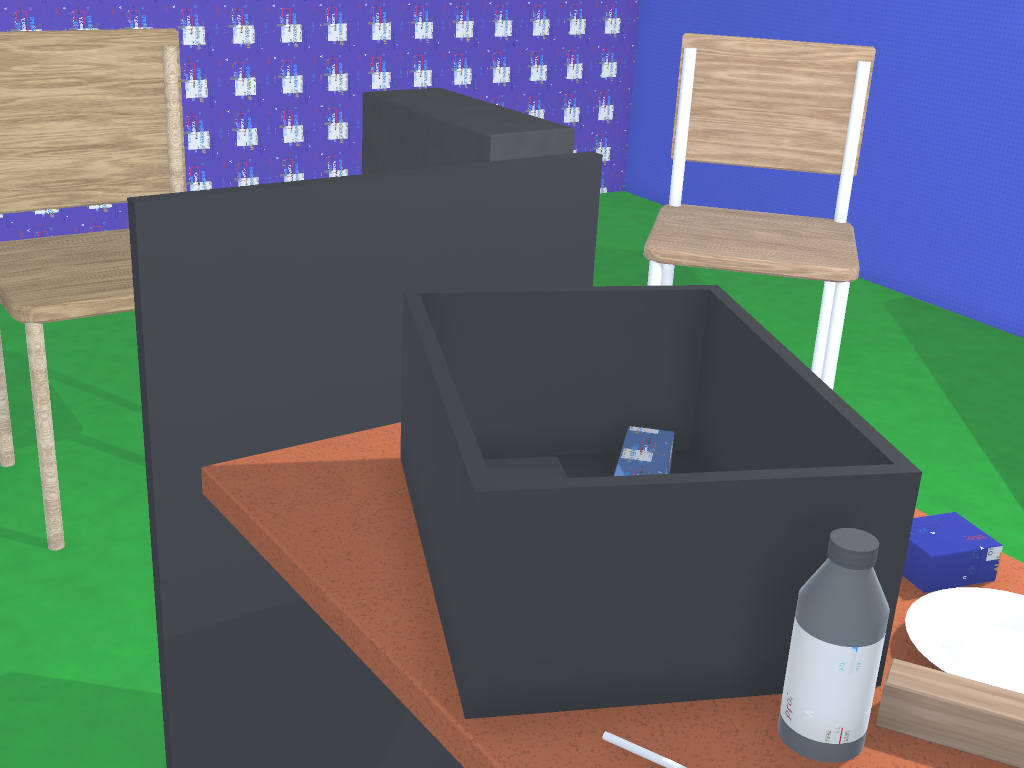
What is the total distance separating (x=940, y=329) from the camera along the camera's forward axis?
11.857ft

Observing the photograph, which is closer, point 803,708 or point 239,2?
point 803,708

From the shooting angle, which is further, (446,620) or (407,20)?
(407,20)

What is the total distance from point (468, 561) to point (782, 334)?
283.2 centimetres

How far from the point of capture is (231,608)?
1363 mm

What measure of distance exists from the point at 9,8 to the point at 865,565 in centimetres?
345.6

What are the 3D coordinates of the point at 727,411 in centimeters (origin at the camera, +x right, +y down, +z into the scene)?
(19.6, 2.5, 113.4)

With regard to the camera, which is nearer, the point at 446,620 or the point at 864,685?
the point at 864,685

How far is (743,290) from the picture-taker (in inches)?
152.28

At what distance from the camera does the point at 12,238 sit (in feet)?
12.424

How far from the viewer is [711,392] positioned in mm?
1173

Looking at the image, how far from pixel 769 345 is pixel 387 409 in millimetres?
505

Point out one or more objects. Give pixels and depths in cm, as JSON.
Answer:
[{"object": "box", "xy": [949, 553], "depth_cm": 100.2}]

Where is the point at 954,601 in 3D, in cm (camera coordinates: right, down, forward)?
(34.5, 17.0, 97.3)

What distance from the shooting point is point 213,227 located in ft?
3.934

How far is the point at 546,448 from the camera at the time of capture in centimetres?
120.4

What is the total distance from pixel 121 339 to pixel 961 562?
8.567ft

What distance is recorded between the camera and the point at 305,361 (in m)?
1.310
